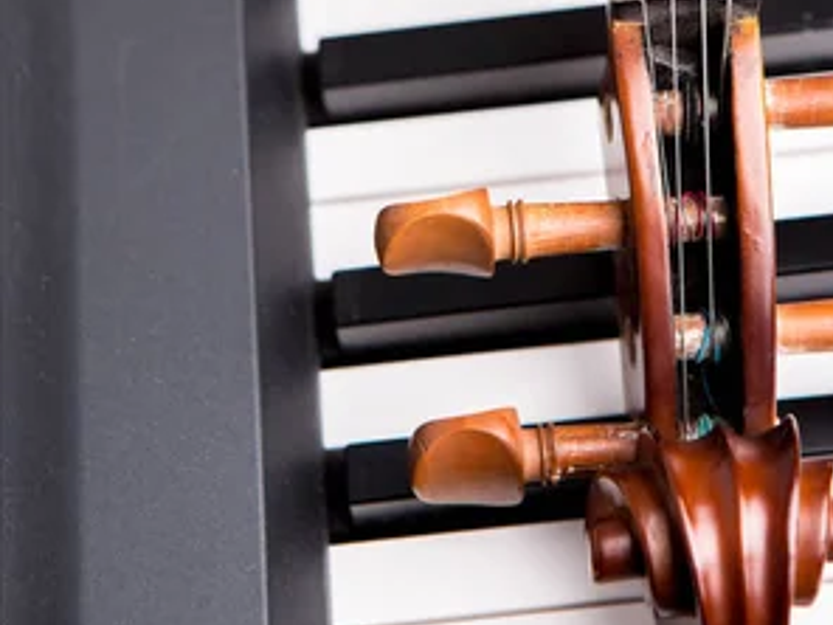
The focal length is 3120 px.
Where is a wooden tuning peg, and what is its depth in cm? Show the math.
Location: (488, 232)
Opposite edges: (375, 240), (623, 223)
Apparent size = √((623 − 375)² + (240 − 223)²) = 249 px
Actual size ≈ 3.4 cm
Depth = focal length × actual size / apparent size = 3120 × 3.4 / 249 = 42.6 cm
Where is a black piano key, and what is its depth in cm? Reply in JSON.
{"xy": [823, 423], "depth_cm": 46.3}
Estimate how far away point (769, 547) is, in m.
0.408
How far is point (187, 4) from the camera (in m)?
0.478
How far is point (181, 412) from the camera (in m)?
0.453
